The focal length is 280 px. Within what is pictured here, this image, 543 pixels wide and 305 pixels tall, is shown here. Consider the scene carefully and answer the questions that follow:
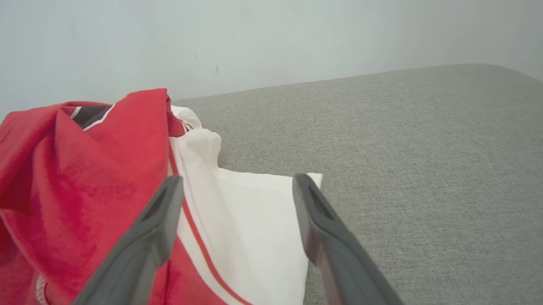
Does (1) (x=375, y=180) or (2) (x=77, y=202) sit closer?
(2) (x=77, y=202)

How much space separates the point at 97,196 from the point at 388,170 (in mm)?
213

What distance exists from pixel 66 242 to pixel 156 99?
11.3cm

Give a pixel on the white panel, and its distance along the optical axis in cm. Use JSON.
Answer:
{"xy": [247, 222], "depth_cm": 19.4}

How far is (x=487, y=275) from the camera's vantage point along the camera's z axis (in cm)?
15.3

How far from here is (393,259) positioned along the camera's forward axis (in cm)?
16.5

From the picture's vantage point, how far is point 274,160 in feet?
0.827

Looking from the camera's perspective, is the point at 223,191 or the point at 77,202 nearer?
the point at 77,202

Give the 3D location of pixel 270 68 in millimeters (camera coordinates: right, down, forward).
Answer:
(-3, -174, 587)

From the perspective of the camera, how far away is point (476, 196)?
19.8 centimetres

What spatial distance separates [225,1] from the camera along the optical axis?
525 millimetres

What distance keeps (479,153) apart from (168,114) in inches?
10.02

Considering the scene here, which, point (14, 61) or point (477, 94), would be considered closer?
point (477, 94)

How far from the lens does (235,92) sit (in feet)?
1.402

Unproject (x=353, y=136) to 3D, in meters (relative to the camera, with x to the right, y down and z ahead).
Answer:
(0.078, -0.015, 0.273)

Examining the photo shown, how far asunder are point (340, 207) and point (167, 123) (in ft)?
0.462

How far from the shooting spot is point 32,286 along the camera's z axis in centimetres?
13.5

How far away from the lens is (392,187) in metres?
0.212
